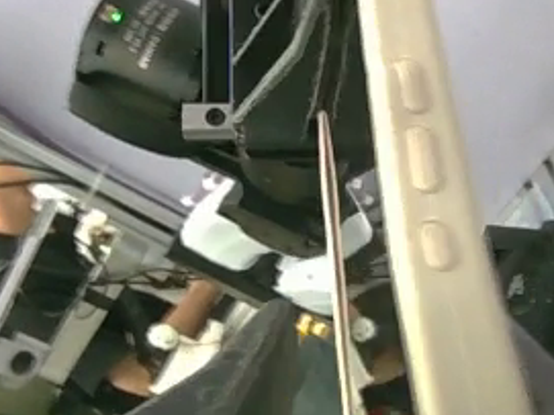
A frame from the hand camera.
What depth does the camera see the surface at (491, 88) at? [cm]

It's about 71.4 cm away.

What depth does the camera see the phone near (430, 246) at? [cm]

It's about 9.2 cm away.

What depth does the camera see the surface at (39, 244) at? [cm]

It's about 71.0 cm away.

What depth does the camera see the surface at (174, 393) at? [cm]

It's about 10.1 cm away.

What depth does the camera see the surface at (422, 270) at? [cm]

It's about 9.0 cm away.

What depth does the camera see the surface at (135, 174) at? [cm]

It's about 78.7 cm away.

